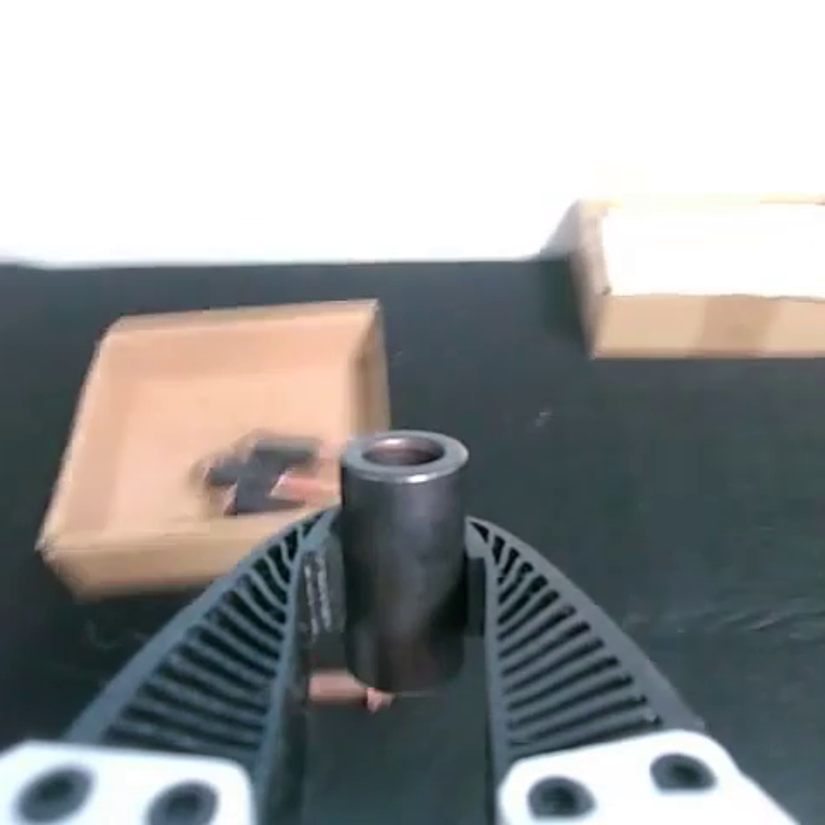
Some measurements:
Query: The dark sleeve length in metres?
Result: About 0.042 meters.
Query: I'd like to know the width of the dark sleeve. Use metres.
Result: Around 0.019 meters, I'd say.
